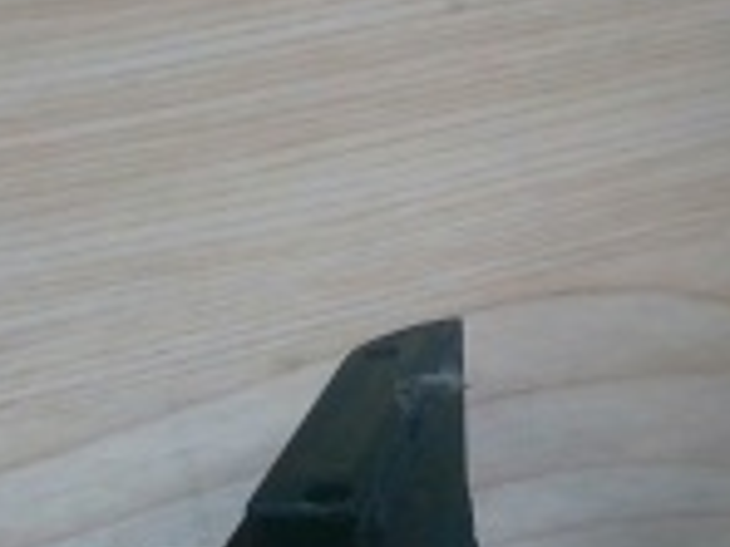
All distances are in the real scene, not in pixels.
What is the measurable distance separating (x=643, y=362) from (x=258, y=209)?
5.8 cm

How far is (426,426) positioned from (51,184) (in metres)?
0.094

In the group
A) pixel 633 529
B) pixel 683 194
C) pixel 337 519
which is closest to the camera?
pixel 337 519

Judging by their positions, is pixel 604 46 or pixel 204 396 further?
pixel 604 46

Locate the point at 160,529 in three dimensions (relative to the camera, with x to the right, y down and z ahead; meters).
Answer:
(-0.023, 0.030, 0.131)

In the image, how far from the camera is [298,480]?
7.8cm

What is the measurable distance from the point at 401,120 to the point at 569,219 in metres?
0.031

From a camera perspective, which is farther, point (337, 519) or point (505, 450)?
point (505, 450)

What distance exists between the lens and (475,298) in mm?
144

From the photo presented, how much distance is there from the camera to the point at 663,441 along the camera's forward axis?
5.04 inches

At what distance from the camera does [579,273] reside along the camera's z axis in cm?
14.4

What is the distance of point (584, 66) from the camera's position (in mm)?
166

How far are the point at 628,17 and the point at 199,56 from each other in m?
0.067

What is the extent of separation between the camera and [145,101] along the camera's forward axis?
0.563ft

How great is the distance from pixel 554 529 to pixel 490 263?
3.9cm

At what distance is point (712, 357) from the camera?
13.3 cm

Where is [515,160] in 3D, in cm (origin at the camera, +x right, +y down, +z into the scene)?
(2.2, -1.6, 15.7)

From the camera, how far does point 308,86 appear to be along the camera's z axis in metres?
0.170

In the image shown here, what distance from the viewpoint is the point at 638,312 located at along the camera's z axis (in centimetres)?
13.9

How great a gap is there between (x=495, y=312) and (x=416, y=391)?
55mm

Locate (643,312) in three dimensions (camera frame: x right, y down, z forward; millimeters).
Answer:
(37, 5, 139)

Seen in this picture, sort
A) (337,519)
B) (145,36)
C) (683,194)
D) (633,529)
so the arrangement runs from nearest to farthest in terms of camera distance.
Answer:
(337,519) → (633,529) → (683,194) → (145,36)

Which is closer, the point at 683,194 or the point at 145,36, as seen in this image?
the point at 683,194
